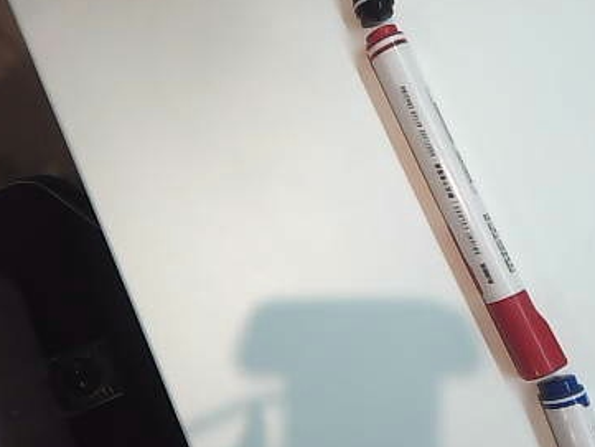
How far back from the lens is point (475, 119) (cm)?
Around 30.4 centimetres
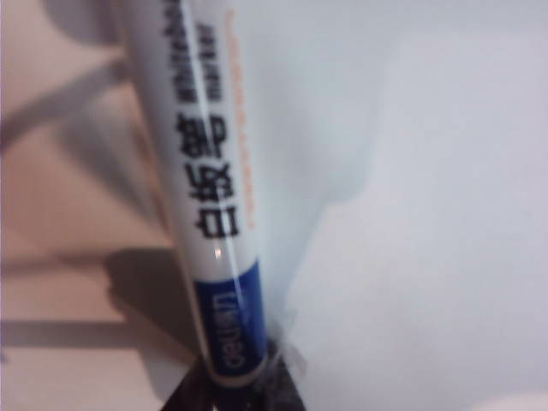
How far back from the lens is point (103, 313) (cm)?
Around 10.1 centimetres
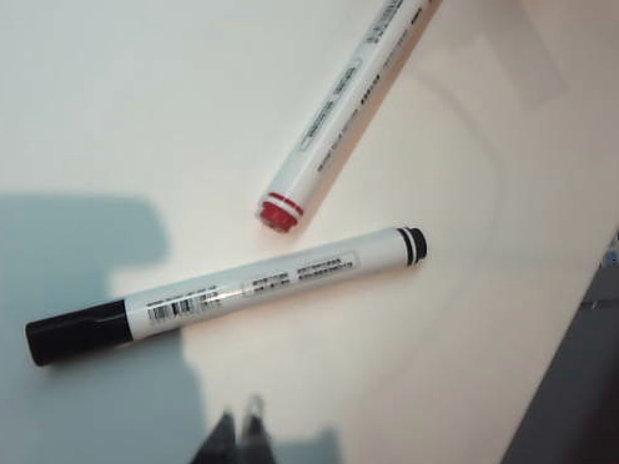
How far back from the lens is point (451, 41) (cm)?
Around 24.4 centimetres
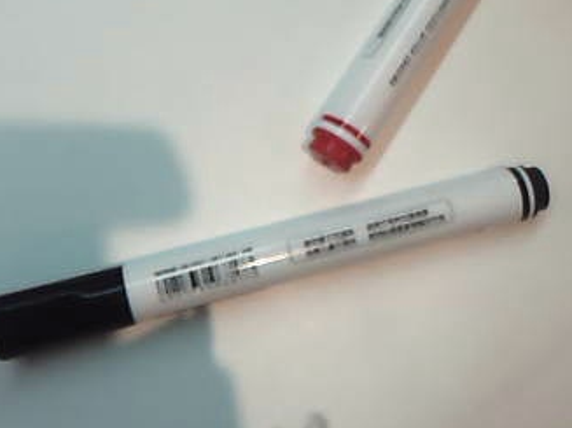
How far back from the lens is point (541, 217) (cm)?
Around 22.3 centimetres
